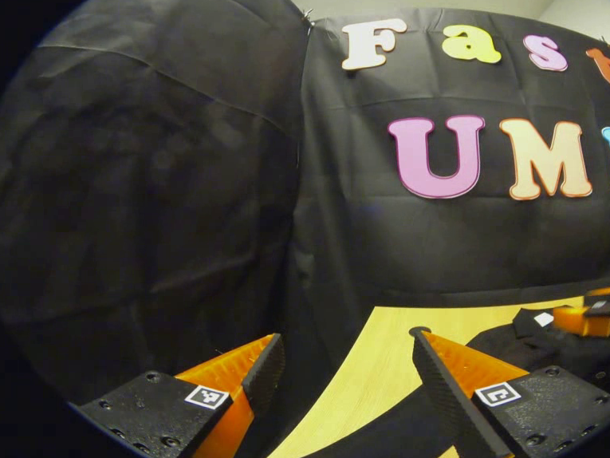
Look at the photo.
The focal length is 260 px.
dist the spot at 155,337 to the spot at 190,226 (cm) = 22.3
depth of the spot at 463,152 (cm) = 60.8
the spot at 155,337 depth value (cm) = 29.8
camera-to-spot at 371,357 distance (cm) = 40.8
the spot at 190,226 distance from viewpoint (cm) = 41.7
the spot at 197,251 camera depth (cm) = 42.6
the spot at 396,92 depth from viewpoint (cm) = 69.2
